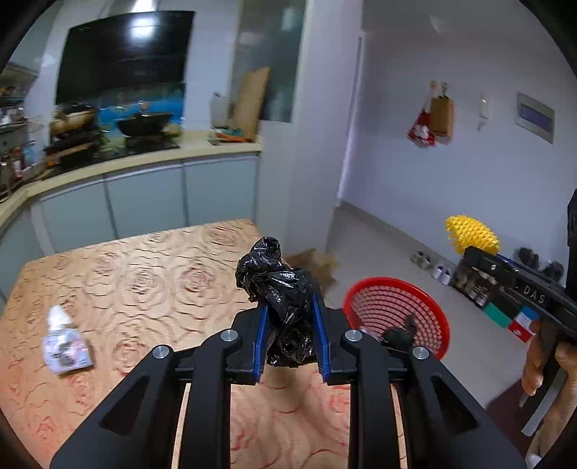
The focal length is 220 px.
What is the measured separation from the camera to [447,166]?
142.6 cm

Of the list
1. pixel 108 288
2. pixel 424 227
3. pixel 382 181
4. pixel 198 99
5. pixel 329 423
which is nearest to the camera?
pixel 329 423

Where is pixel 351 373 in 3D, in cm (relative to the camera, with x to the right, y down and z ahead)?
(2.1, 4.4, 6.2)

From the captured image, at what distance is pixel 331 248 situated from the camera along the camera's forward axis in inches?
68.99

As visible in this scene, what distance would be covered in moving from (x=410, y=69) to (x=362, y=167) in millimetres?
1188

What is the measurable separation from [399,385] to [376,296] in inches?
15.10

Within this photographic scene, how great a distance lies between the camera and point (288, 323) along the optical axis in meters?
0.105

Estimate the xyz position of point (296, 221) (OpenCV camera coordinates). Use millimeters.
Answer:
(41, -86, 1054)

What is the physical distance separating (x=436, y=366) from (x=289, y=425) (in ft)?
0.632

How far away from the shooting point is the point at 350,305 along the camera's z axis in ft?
1.100

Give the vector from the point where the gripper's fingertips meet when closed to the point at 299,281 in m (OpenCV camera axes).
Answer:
(0.006, -0.012, -0.010)

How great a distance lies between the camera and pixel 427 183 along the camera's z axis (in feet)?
5.352

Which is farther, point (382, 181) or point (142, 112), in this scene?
point (382, 181)

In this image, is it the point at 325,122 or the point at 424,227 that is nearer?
the point at 325,122

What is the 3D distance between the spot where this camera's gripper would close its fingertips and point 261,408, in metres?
0.154

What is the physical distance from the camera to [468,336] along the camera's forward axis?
3.251 feet

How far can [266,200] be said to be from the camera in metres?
1.102

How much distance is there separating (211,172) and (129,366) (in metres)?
0.913

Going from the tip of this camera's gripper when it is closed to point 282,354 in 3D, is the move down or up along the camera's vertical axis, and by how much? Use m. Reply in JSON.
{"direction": "down", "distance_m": 0.029}

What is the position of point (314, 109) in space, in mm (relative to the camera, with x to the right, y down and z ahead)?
(107, -529, 792)

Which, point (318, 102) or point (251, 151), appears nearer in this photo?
point (318, 102)

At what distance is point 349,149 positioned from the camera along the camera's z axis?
2.225 metres

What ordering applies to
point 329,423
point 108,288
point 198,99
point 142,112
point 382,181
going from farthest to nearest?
point 382,181
point 198,99
point 142,112
point 108,288
point 329,423

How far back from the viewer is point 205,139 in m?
1.108

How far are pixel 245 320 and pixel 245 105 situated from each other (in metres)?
1.189

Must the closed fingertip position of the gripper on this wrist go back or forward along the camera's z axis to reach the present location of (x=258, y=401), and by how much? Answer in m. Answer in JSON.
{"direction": "forward", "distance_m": 0.060}

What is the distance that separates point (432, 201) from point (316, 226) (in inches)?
48.75
